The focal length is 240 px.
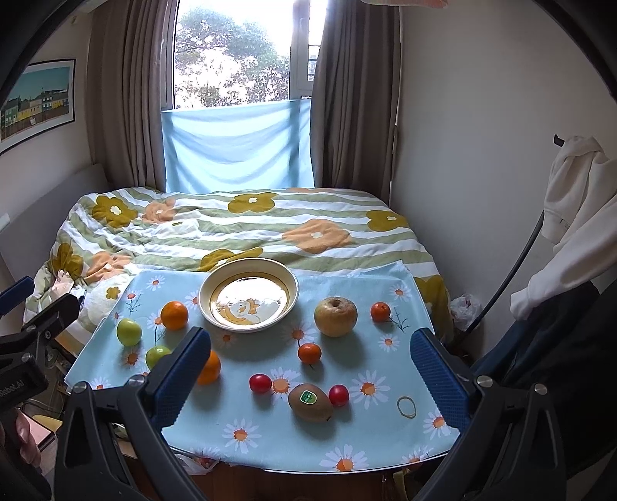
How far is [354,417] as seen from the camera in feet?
0.924

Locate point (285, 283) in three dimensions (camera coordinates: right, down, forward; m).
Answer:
(-0.048, 0.042, 0.490)

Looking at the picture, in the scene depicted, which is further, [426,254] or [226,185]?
[226,185]

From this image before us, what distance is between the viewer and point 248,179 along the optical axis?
63.26 inches

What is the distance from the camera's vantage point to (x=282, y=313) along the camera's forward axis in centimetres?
42.8

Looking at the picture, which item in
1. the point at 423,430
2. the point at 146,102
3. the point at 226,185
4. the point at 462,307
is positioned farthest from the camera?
the point at 226,185

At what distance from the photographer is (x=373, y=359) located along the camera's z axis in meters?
0.363

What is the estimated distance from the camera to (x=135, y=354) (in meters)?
0.331

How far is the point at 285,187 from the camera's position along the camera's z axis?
1.681m

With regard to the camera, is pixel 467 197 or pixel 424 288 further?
pixel 467 197

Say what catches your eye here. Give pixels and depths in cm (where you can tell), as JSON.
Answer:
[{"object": "flowered quilt", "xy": [231, 227], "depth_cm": 104.4}, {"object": "kiwi", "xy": [311, 401], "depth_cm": 27.2}, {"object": "cream bowl", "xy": [290, 281], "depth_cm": 47.7}, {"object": "light blue daisy cloth", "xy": [270, 435], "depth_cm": 25.7}, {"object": "rubber band", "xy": [406, 406]}, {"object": "yellow apple", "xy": [335, 317], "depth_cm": 36.5}]

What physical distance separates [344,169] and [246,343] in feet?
4.608

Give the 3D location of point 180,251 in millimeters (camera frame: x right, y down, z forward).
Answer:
(-547, -49, 905)

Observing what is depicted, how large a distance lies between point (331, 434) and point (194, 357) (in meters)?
0.270

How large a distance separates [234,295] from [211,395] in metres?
0.216

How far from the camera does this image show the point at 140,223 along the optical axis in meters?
1.067

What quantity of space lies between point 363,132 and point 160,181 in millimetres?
1484

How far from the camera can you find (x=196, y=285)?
492 mm
